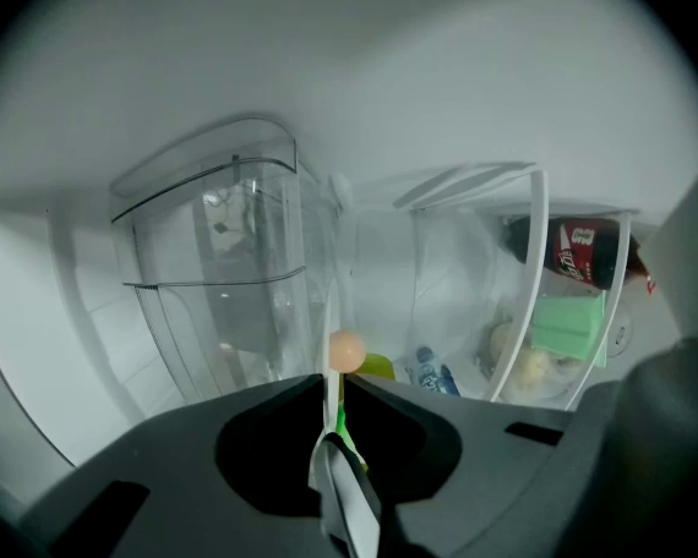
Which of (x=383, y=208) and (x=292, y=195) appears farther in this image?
(x=383, y=208)

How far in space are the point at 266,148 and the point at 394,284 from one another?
0.370 metres

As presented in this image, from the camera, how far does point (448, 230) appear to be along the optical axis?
1.200 feet

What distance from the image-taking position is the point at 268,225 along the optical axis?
0.082 metres

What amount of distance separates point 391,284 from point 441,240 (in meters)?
0.144

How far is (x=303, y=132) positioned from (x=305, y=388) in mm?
129

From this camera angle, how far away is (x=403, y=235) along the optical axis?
0.374 m

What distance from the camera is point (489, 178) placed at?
0.424 feet

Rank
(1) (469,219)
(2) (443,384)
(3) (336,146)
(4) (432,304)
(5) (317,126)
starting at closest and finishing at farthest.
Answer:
(5) (317,126) < (3) (336,146) < (2) (443,384) < (1) (469,219) < (4) (432,304)

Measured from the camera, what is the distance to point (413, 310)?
419mm

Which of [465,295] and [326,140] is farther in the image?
[465,295]

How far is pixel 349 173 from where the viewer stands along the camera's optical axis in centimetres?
15.1

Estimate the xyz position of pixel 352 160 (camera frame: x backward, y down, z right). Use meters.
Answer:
(-0.123, -0.087, 0.003)

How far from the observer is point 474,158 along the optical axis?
0.106 metres

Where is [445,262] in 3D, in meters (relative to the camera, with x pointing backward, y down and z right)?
(-0.385, -0.037, 0.212)

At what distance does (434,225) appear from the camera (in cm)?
36.4

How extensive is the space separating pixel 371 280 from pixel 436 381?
24.7 cm
